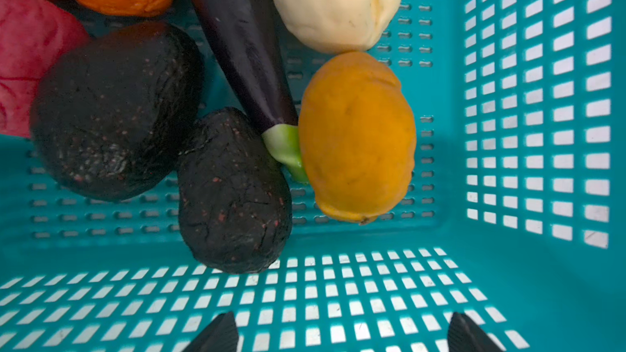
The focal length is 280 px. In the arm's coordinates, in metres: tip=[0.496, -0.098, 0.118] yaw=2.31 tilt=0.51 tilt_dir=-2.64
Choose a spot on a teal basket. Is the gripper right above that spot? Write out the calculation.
Teal basket: at (534, 101)
Spot straight below the gripper: (327, 270)
Error right in the image: about 0.106 m
Error up in the image: about 0.088 m
Image right, in the arm's axes = (cos(yaw), sin(yaw)) = (cos(2.31), sin(2.31)) = (-0.674, 0.739)
Image up, in the arm's axes = (-sin(yaw), cos(yaw)) = (-0.739, -0.674)
Move = error right * image right + error up * image up = 0.106 * (-0.674, 0.739) + 0.088 * (-0.739, -0.674) = (-0.136, 0.019) m
Target = tip + move = (0.496, -0.098) + (-0.136, 0.019) = (0.360, -0.079) m
Distance to move = sqrt((-0.136)^2 + 0.019^2) = 0.137 m
Lined up (within 0.02 m)? 0.137 >= 0.02, so no
